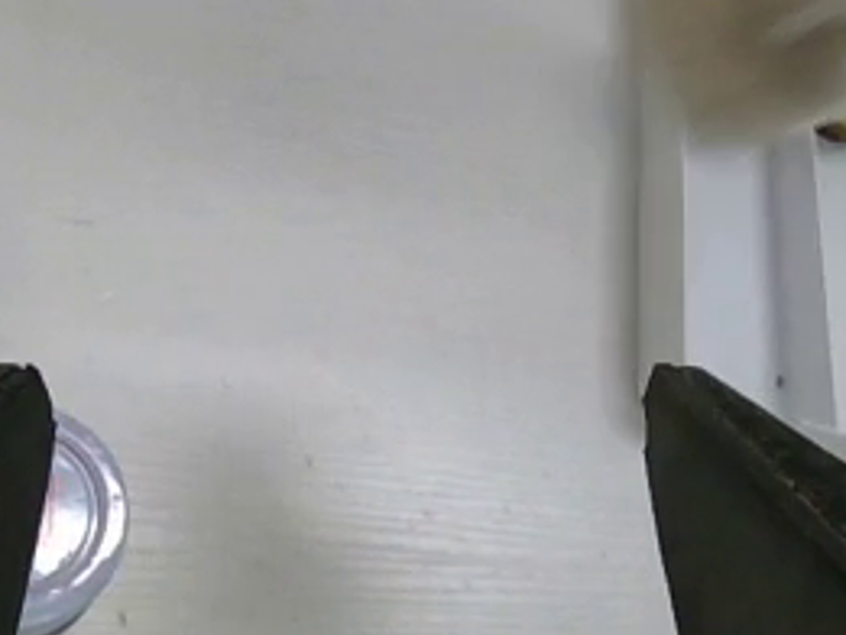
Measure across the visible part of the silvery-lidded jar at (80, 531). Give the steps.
True span: about 5.0 cm
Edges: (63, 631), (97, 440)
Apparent span = sqrt((97 - 63)^2 + (631 - 440)^2) = 194 px
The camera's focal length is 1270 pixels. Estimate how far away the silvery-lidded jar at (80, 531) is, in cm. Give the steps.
Distance from the camera = focal length * true span / apparent span = 1270 * 5.0 / 194 = 32.7 cm
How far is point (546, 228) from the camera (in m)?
0.570
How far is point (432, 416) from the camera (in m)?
0.499
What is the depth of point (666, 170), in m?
0.586
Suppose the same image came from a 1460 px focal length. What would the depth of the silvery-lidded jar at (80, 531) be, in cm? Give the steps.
Distance from the camera = focal length * true span / apparent span = 1460 * 5.0 / 194 = 37.6 cm
